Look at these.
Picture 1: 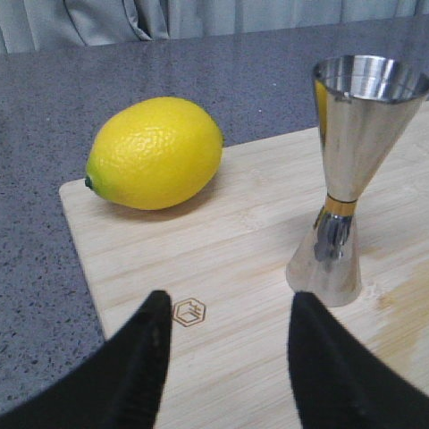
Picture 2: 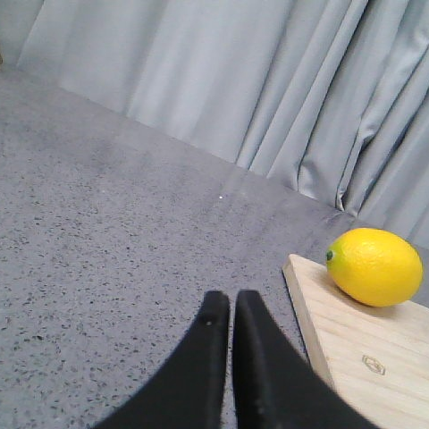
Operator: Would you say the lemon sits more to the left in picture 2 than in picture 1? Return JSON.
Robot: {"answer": "no"}
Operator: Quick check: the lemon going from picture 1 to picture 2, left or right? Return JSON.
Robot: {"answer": "right"}
